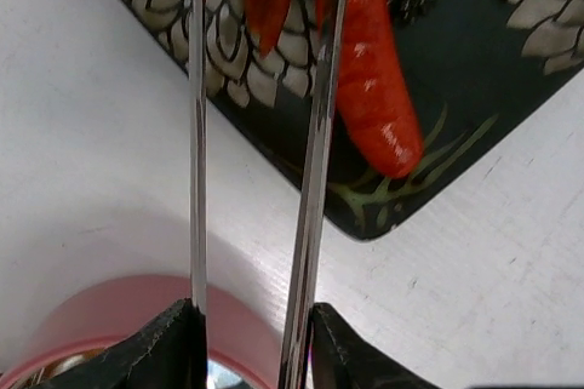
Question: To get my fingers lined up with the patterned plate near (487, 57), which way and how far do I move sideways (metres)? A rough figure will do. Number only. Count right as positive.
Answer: 0.10

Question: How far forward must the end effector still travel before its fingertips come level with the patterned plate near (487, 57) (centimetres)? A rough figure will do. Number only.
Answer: 12

